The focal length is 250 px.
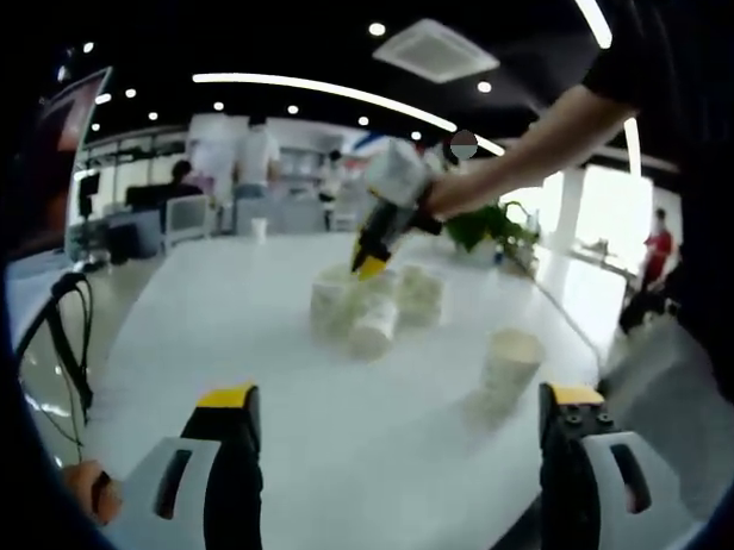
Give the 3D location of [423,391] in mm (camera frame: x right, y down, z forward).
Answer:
(66, 140, 278)

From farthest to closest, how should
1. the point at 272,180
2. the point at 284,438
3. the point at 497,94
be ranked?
the point at 497,94, the point at 272,180, the point at 284,438

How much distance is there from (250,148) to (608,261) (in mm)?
4393

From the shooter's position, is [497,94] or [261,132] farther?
[497,94]

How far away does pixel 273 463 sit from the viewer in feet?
0.545

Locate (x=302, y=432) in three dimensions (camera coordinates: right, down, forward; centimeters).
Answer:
(-6.7, 15.2, 20.7)

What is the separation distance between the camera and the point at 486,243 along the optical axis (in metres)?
0.863

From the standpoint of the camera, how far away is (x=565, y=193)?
3.702 metres

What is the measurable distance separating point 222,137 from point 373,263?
5136 millimetres

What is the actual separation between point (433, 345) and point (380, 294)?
0.115m

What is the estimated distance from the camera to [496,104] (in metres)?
3.002

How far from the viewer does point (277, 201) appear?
3.759ft

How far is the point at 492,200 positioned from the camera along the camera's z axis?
0.313m

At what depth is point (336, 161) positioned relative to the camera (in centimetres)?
447.6

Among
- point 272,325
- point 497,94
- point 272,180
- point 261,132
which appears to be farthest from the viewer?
point 497,94

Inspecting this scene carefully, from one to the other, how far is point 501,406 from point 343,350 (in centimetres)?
22.4

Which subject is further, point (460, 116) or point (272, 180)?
point (460, 116)

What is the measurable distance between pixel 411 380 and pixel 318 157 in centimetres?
528.0

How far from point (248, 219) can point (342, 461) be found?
1.119 m

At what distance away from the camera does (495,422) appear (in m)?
0.222

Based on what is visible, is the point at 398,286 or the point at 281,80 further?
the point at 281,80

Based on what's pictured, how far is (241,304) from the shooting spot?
1.465 ft

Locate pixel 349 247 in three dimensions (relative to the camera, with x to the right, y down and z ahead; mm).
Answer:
(-69, -110, 1000)
